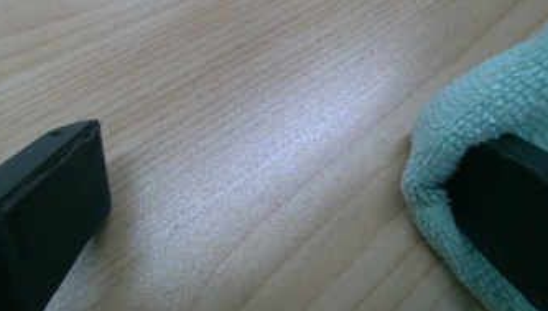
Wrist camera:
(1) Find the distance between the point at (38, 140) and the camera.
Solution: Approximately 7.2 cm.
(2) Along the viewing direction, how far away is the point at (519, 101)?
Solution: Approximately 7.7 cm.
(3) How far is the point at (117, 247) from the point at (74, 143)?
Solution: Approximately 3.1 cm.
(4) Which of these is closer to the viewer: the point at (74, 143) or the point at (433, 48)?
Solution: The point at (74, 143).
